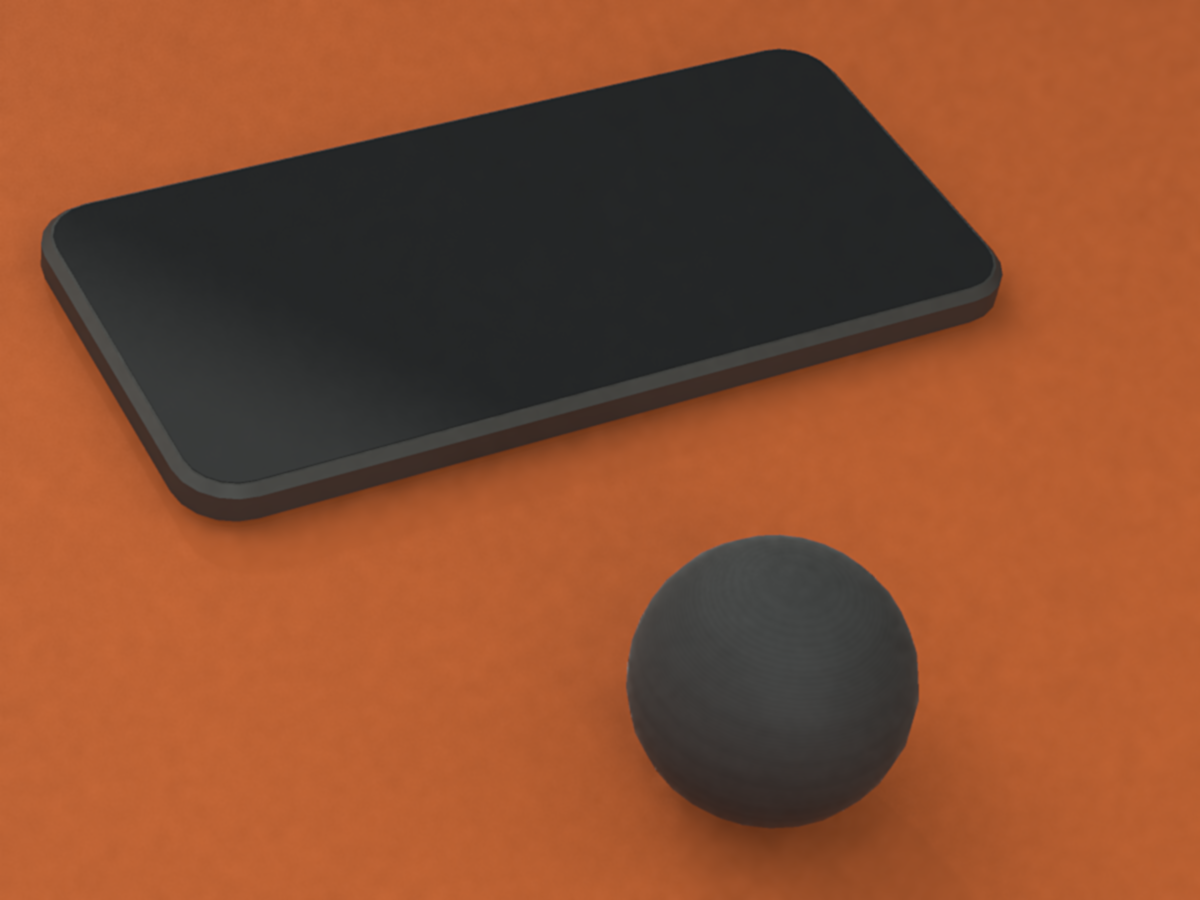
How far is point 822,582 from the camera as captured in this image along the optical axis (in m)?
0.45

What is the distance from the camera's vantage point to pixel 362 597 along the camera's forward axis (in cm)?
50.0

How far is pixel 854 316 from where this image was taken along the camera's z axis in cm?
55.1

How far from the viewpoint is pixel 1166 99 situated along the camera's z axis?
24.52 inches

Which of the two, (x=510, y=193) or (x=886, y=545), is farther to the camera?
(x=510, y=193)

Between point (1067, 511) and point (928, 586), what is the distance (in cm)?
3.2

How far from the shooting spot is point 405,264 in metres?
0.55

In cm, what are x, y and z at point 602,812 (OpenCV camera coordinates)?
(0.0, 5.4, 47.4)

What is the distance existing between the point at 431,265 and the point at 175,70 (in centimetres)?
7.7

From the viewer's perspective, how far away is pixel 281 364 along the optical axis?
524 millimetres

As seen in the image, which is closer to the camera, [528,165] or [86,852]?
[86,852]

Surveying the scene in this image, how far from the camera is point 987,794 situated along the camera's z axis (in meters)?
0.49

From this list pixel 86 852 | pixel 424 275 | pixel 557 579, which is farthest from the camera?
pixel 424 275

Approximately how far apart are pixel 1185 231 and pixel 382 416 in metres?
0.17

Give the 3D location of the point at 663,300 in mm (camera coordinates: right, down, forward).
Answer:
(11, -26, 548)

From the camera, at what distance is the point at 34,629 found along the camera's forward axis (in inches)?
19.15

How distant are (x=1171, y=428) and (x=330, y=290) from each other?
147 mm
